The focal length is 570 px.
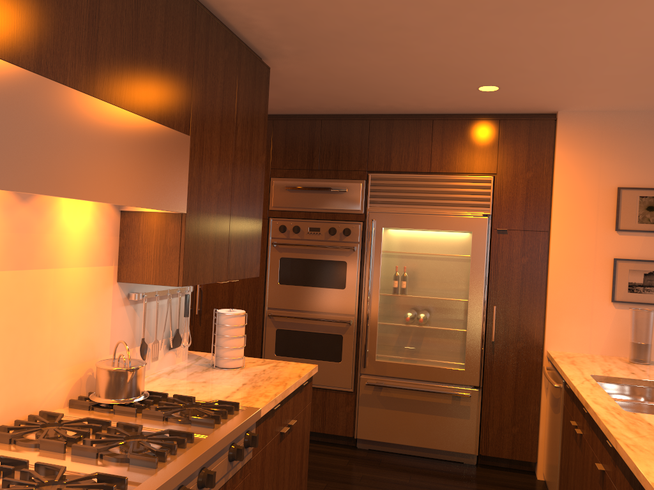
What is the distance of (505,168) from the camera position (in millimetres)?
4082

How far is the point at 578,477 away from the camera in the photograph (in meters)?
2.83

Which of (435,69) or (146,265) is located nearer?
(146,265)

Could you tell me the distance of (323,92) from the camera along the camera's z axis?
3792 mm

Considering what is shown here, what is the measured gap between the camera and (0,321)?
5.94 feet

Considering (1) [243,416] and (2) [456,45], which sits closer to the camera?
(1) [243,416]

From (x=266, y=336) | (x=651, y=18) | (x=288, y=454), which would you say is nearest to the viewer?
(x=651, y=18)

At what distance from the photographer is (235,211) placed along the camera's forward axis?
2.82 meters

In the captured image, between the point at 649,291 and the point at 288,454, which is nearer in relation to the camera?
the point at 288,454

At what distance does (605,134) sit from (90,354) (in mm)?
3497

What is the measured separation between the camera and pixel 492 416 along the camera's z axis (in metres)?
4.09

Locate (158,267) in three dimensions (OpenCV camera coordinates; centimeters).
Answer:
(-70, 9, 236)

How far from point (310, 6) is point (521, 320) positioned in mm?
2694

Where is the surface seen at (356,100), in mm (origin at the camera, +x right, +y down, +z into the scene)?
(203, -1013, 3966)

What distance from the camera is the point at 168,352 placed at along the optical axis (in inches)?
113

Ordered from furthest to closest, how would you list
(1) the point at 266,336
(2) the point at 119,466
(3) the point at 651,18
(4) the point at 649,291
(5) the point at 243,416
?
1. (1) the point at 266,336
2. (4) the point at 649,291
3. (3) the point at 651,18
4. (5) the point at 243,416
5. (2) the point at 119,466

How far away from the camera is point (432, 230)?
4.21 m

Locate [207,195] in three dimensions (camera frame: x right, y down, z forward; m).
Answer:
(-0.53, -0.22, 2.51)

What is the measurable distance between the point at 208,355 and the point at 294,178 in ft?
5.74

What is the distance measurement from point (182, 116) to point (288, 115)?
2337mm

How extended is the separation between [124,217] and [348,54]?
1454 millimetres

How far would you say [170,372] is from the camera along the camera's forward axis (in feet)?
9.02

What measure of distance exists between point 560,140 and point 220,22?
252 cm
